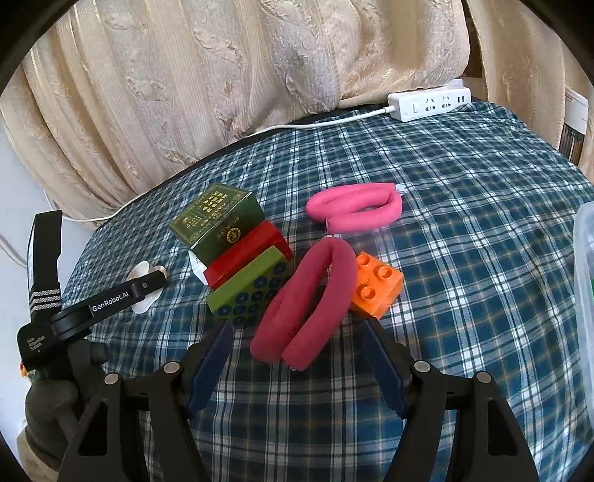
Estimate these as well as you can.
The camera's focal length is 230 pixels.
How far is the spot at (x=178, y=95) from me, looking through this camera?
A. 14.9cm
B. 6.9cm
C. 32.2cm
C
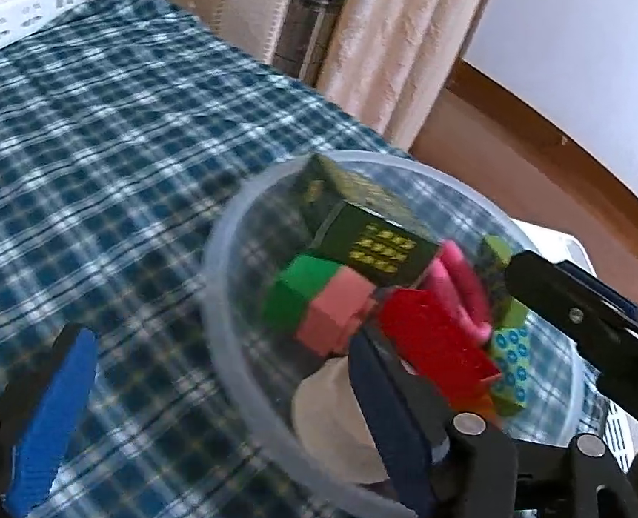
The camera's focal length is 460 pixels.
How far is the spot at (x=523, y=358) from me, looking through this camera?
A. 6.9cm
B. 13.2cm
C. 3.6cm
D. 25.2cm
D
